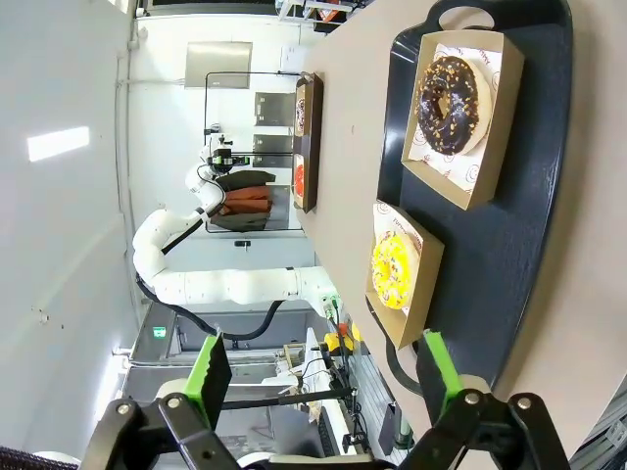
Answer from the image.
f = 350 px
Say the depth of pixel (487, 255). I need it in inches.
Pixel (487, 255) sits about 11.6 inches away.
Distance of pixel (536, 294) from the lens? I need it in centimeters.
I'd estimate 23.8 centimeters.
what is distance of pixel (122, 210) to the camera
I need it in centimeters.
Roughly 395.5 centimeters.
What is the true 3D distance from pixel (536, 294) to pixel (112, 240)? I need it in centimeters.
Around 414.9 centimeters, point to point.
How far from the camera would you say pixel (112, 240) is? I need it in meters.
Roughly 3.578 meters.
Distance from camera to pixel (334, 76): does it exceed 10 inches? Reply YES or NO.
YES
